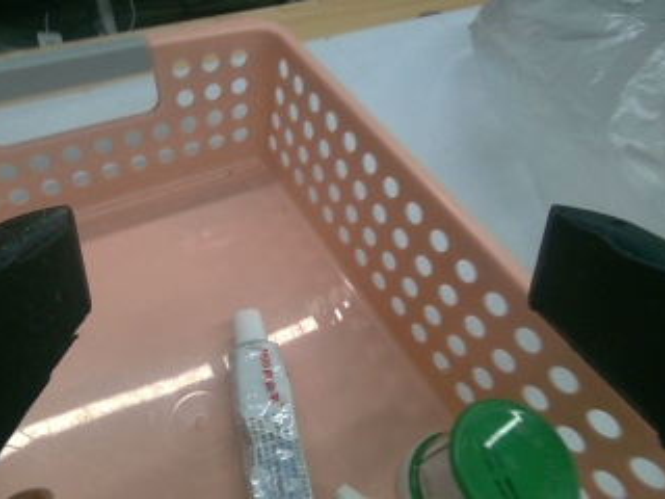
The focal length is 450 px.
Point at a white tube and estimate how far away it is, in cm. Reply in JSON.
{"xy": [269, 416], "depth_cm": 17.4}
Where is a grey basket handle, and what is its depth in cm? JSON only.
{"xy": [57, 69], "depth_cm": 18.9}
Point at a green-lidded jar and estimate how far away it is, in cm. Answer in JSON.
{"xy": [495, 460], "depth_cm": 13.5}
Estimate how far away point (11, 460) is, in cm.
17.1
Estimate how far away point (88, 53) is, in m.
0.192
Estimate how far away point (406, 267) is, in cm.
18.9
